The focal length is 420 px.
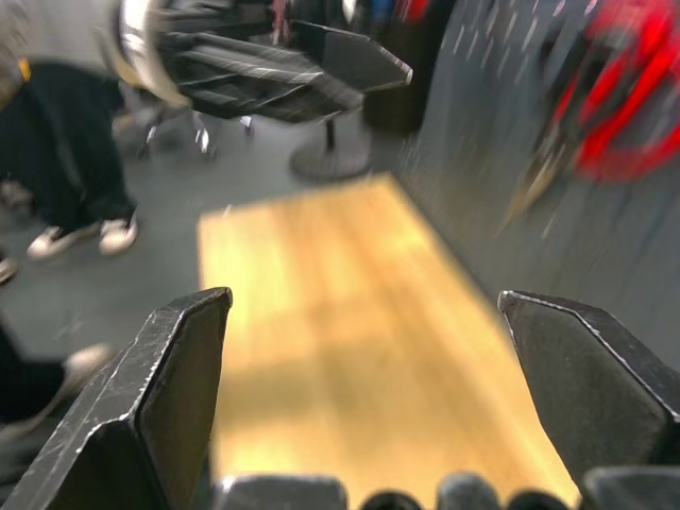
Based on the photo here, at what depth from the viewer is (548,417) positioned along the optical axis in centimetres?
8.4

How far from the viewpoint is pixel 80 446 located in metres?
0.054

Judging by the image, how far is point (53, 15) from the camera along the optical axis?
203 millimetres

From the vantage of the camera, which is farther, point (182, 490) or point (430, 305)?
point (430, 305)

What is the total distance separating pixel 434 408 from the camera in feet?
1.211

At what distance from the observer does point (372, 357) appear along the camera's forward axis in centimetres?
41.2

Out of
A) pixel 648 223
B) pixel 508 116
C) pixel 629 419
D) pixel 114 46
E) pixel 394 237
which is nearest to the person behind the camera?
pixel 629 419

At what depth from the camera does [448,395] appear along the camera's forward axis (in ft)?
1.241

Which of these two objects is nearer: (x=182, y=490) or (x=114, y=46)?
(x=182, y=490)

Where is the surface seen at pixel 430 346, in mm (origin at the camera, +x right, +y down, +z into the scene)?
(96, 92, 422)

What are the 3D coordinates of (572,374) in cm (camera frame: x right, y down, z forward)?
(4.4, 2.2, 7.7)

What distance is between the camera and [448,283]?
0.497 metres

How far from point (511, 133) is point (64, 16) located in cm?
31.7

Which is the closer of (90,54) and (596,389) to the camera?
(596,389)

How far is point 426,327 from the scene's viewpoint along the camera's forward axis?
17.38 inches

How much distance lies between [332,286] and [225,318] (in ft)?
1.288

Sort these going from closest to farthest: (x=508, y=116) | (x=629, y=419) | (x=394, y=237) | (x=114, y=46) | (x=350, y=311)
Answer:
(x=629, y=419), (x=114, y=46), (x=508, y=116), (x=350, y=311), (x=394, y=237)

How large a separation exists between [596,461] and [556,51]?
0.302 m

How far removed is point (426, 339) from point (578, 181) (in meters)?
0.210

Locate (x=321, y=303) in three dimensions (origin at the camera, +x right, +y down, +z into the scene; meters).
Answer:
(-0.016, 0.053, 0.472)

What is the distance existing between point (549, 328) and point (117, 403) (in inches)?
3.12

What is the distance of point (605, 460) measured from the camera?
0.068 meters

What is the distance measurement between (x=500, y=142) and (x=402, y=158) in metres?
0.217
